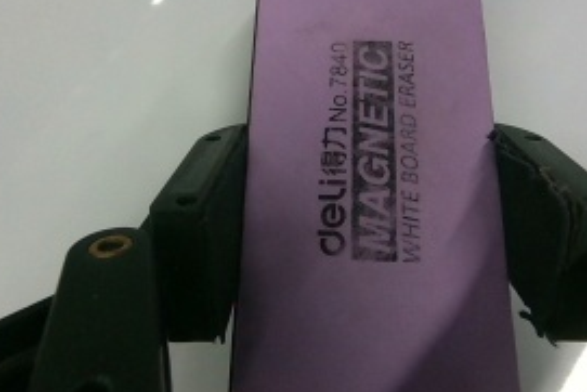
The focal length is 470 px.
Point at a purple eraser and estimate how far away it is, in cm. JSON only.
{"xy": [375, 304], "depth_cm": 7.7}
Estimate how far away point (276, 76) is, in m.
0.09
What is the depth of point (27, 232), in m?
0.13
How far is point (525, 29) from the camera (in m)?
0.13
